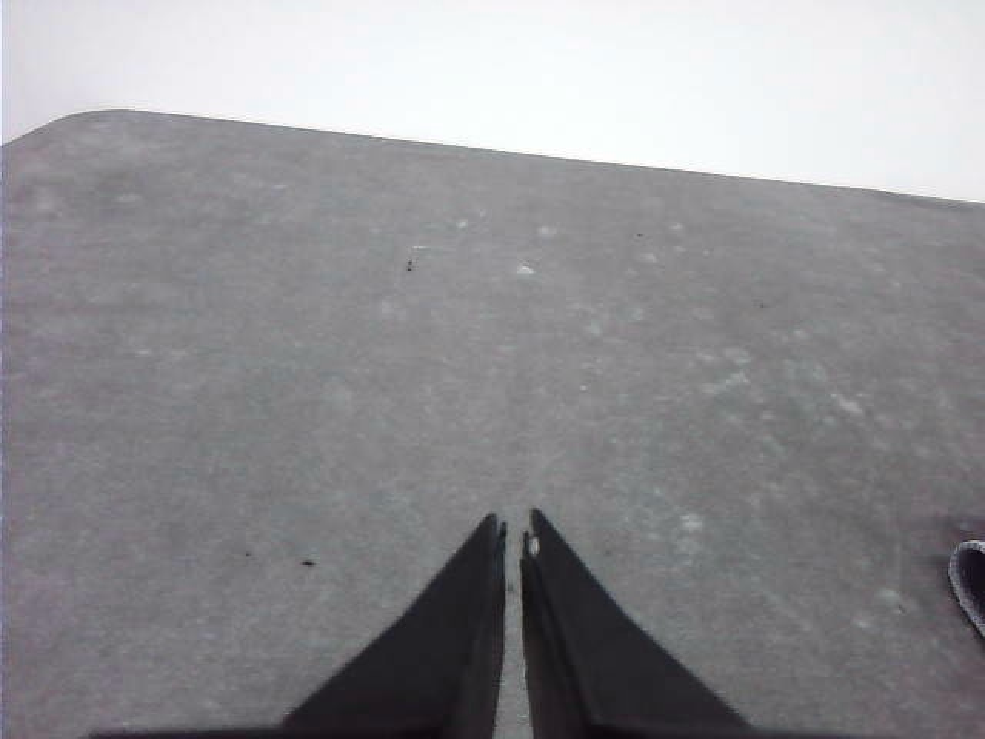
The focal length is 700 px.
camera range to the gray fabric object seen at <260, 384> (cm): 34.0
